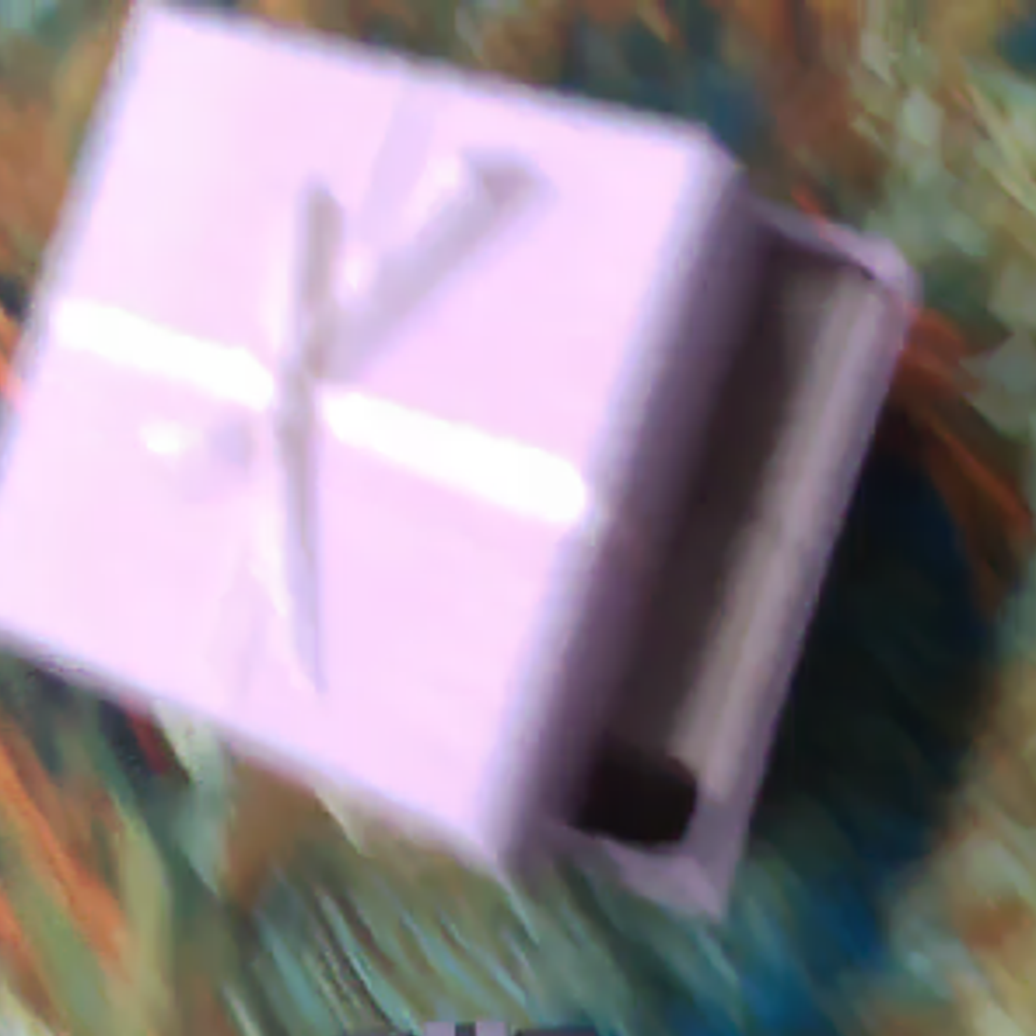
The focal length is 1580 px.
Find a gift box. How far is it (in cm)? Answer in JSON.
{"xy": [330, 509], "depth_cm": 34.6}
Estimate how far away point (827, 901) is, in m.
0.419
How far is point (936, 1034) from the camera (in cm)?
41.5
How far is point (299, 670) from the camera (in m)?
0.346
